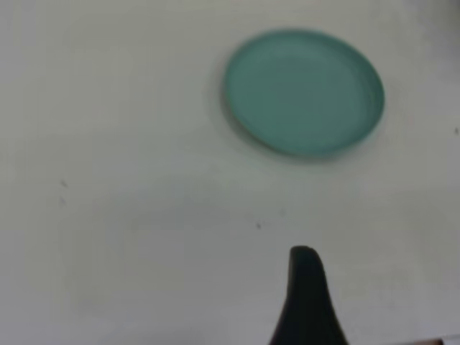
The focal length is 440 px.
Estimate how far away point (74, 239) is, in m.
0.43
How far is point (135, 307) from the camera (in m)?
0.41
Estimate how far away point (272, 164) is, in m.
0.50
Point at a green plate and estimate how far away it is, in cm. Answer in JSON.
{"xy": [302, 90], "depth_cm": 54.4}
